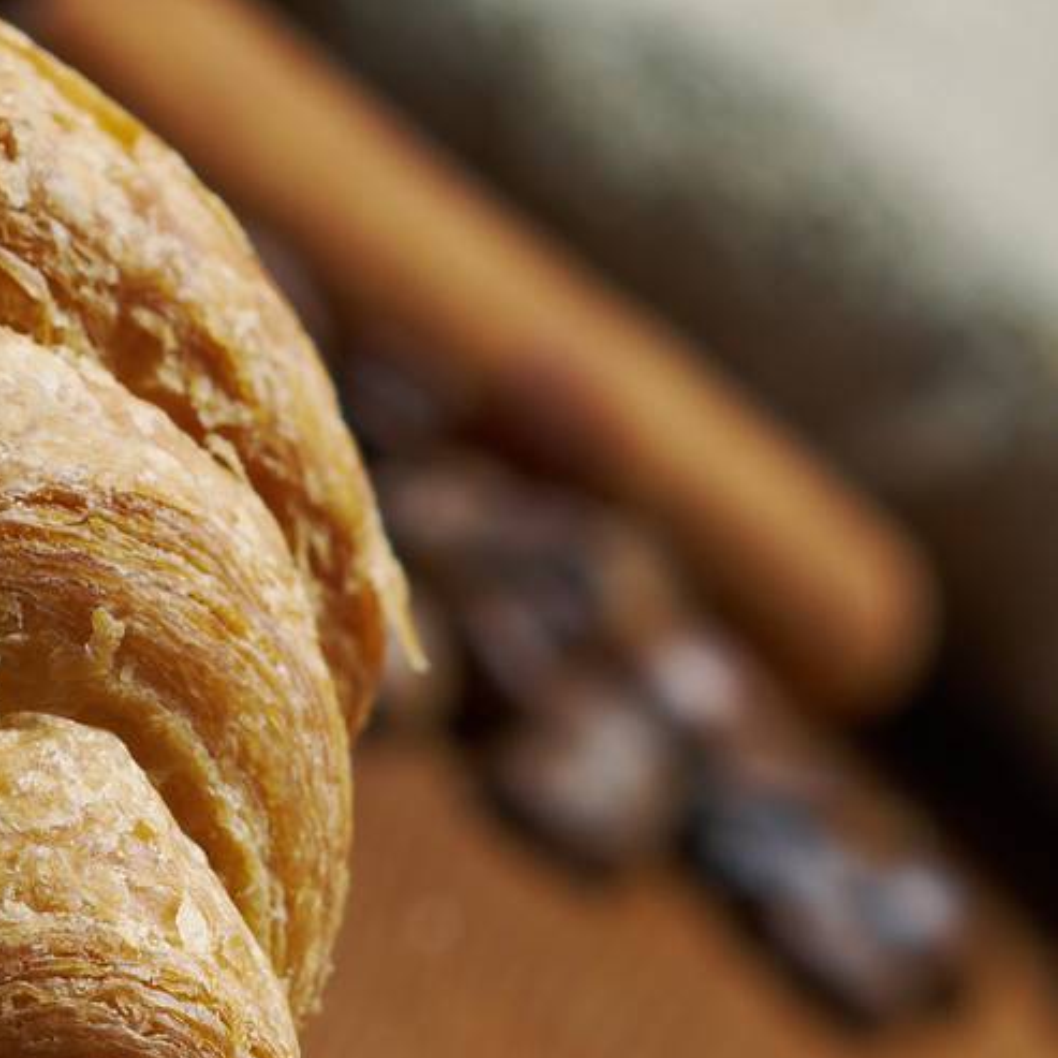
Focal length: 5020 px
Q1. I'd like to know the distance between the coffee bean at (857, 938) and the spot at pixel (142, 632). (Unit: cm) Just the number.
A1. 11.6

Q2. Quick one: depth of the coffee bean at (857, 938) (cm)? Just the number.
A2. 26.0

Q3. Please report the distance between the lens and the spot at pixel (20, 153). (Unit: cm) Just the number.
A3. 16.2

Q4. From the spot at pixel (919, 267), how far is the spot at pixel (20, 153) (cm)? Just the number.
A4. 15.4

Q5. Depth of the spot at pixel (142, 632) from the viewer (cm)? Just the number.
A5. 15.7

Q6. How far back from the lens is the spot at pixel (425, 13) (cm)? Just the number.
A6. 31.4

